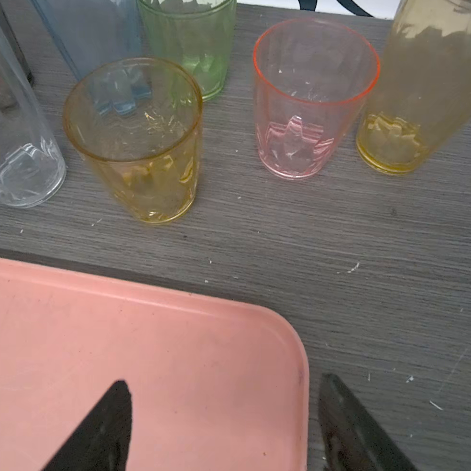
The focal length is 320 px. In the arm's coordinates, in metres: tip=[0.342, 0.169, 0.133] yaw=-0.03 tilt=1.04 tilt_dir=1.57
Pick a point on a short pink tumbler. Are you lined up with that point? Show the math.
Short pink tumbler: pixel (295, 114)
Spot straight below the gripper: (233, 406)
Offset right in the image ≈ 0.046 m
Offset up in the image ≈ 0.150 m
Image right, in the arm's axes = (cos(yaw), sin(yaw)) = (cos(-0.03), sin(-0.03)) = (1.000, -0.030)
Image up, in the arm's axes = (-sin(yaw), cos(yaw)) = (0.030, 1.000)
Move = offset right × image right + offset up × image up = 0.046 × (1.000, -0.030) + 0.150 × (0.030, 1.000) = (0.050, 0.149) m
Target = tip + move = (0.342, 0.169) + (0.050, 0.149) = (0.392, 0.318) m
Length of the move = √(0.050² + 0.149²) = 0.157 m
Lined up (within 0.02 m)? 0.157 ≥ 0.02, so no
